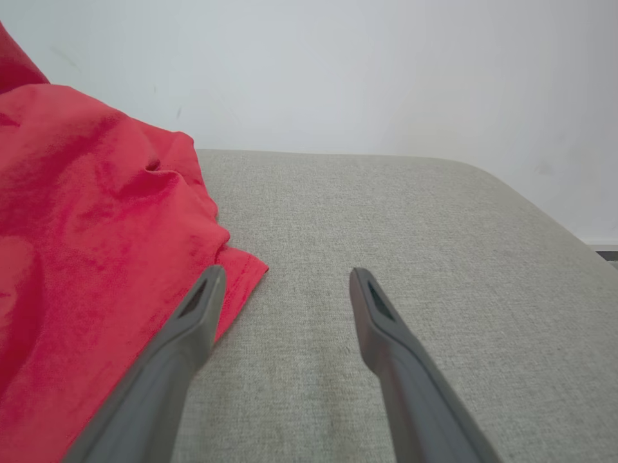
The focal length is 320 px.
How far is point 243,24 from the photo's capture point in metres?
0.47

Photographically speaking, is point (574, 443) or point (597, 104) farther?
point (597, 104)

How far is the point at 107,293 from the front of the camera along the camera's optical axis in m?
0.15

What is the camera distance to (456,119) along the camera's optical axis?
0.58 metres

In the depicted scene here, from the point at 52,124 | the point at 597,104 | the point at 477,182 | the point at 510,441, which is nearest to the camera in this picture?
the point at 510,441

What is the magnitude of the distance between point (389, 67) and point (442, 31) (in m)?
0.09

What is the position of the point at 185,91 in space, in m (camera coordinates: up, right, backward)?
(0.225, -0.200, -0.511)

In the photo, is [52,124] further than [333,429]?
Yes

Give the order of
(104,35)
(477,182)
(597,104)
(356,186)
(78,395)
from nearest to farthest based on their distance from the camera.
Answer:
(78,395) < (356,186) < (477,182) < (104,35) < (597,104)

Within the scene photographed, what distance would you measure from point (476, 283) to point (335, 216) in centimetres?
11.3

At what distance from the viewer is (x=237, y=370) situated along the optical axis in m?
0.14

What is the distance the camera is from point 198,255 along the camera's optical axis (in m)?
0.17

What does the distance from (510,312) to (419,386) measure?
168 millimetres

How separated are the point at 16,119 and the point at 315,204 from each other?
0.667ft

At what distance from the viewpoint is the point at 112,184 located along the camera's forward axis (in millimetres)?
185

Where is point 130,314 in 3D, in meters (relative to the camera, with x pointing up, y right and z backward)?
(-0.039, -0.083, -0.139)

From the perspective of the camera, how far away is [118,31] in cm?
45.9

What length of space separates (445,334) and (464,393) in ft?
0.11

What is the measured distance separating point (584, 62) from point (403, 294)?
628mm

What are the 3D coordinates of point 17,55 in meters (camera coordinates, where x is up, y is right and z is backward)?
(0.106, -0.173, -0.179)

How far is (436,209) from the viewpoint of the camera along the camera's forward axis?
297 millimetres

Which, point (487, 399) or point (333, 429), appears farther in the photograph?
point (487, 399)

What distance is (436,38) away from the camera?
51.3cm
